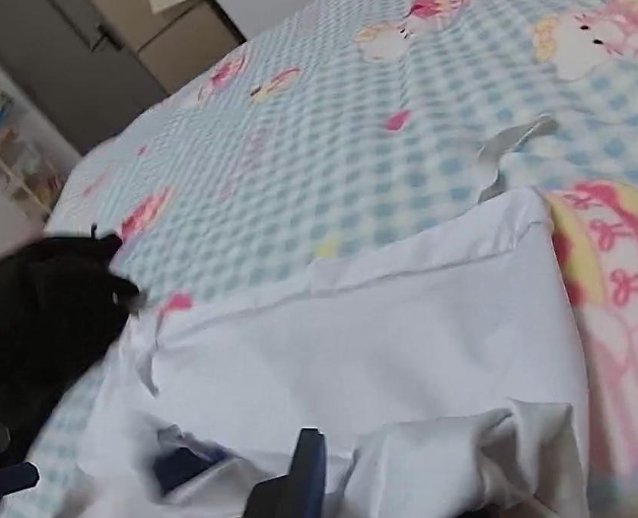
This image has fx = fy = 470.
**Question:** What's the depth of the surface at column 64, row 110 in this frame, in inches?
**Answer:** Depth: 109.5 in.

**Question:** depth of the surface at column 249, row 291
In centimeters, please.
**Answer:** Its depth is about 37.9 cm.

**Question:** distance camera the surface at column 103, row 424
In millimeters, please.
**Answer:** Approximately 357 mm.

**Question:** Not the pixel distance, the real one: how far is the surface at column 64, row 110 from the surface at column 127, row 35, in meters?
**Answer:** It's about 1.120 m.

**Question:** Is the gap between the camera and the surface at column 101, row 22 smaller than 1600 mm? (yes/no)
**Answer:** no

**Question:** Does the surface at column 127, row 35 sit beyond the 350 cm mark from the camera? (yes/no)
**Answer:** no

